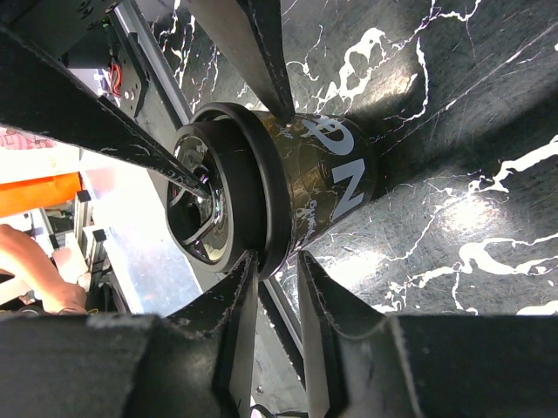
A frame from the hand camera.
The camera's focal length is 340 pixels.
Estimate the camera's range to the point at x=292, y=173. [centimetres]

14.5 cm

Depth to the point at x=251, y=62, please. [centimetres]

13.3 cm

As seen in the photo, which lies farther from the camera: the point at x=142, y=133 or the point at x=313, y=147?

the point at x=313, y=147

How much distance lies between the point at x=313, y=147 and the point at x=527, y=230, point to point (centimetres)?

10.9 cm

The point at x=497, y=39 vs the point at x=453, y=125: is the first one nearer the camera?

yes

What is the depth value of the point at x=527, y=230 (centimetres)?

15.9 cm

